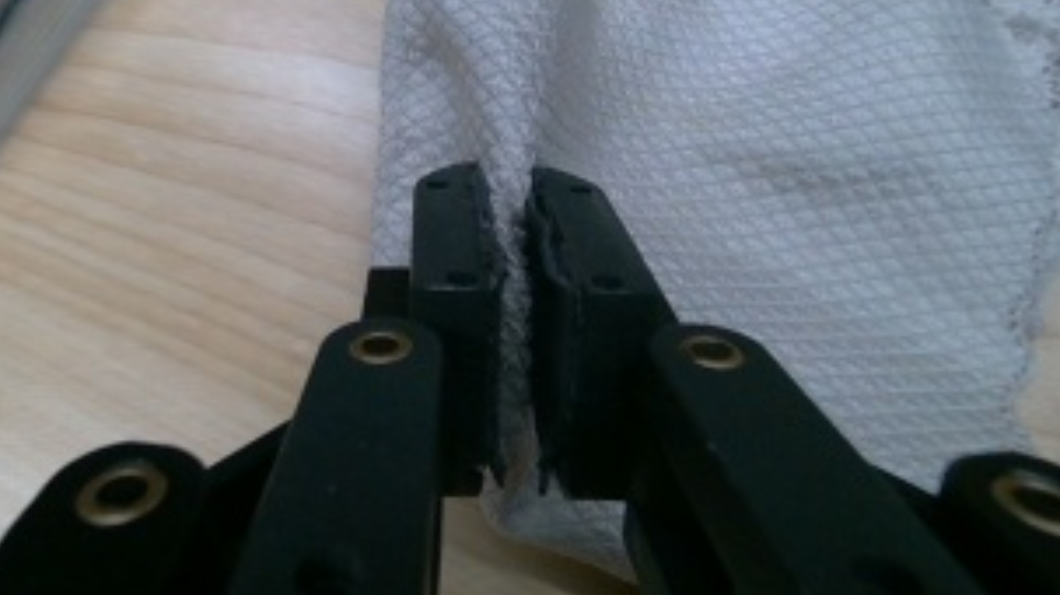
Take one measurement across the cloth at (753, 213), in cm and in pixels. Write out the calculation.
Real size ~ 9.7 cm
Edges: (384, 120), (1042, 286)
Size in pixels = sqrt((1042 - 384)**2 + (286 - 120)**2) = 679 px
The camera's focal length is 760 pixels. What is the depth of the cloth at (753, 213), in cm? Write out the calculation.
Depth = focal length * real size / size in pixels = 760 * 9.7 / 679 = 10.9 cm
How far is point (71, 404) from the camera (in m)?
0.125
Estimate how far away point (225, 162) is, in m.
0.140
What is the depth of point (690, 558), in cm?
6.4
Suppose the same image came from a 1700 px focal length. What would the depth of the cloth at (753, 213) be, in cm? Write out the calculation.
Depth = focal length * real size / size in pixels = 1700 * 9.7 / 679 = 24.3 cm
